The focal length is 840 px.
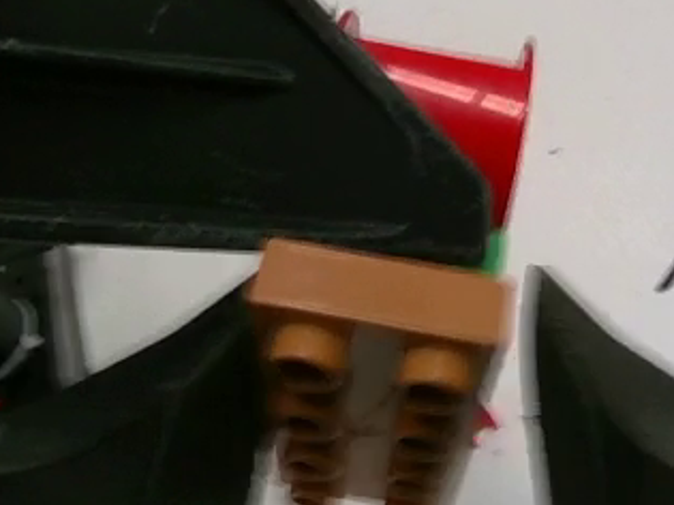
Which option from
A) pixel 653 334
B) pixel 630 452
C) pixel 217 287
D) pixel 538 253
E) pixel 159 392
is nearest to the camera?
pixel 630 452

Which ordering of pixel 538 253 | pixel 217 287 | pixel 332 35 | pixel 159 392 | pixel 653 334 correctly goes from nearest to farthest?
pixel 159 392 < pixel 332 35 < pixel 653 334 < pixel 538 253 < pixel 217 287

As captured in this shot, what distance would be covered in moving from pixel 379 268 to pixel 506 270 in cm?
39.4

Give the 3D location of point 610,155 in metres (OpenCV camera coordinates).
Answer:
(0.172, -0.061, 0.510)

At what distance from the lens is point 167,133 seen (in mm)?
117

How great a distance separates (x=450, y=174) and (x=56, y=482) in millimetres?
69

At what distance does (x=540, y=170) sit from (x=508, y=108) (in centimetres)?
41.3

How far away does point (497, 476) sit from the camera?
42.3cm

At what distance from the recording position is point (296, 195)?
0.385ft

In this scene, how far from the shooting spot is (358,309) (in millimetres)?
104

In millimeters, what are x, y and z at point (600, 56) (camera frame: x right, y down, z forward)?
(183, -136, 561)

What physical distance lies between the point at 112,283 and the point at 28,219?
1.605 ft

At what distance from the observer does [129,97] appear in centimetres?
11.6

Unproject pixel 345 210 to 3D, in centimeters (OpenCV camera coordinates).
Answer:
(0.1, -0.6, 11.8)

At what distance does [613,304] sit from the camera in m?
0.453

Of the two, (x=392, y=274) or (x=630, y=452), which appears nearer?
(x=630, y=452)

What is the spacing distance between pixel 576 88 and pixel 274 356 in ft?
1.610

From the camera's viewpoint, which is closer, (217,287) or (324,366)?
(324,366)

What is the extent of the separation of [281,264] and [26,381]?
1.557ft

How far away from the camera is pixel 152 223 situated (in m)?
0.113

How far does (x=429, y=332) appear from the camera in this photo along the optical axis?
0.335 feet

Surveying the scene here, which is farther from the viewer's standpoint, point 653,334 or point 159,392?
point 653,334

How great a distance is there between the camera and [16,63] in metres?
0.112
